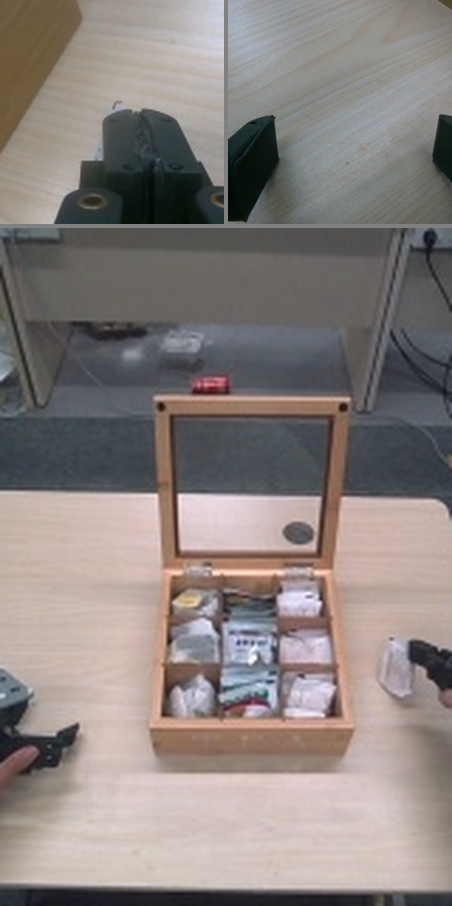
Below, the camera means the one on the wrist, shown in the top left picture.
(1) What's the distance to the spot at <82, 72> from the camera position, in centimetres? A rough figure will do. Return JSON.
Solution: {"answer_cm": 22}
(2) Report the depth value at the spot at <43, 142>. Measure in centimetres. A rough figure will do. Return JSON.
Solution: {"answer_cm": 19}
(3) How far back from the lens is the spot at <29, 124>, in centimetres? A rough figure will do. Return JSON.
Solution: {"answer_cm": 20}
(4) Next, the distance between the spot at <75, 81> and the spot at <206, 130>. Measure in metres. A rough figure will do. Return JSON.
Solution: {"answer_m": 0.08}
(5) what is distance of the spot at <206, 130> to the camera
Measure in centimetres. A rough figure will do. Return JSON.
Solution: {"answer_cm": 18}
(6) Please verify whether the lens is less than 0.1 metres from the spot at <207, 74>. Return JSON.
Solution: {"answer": false}
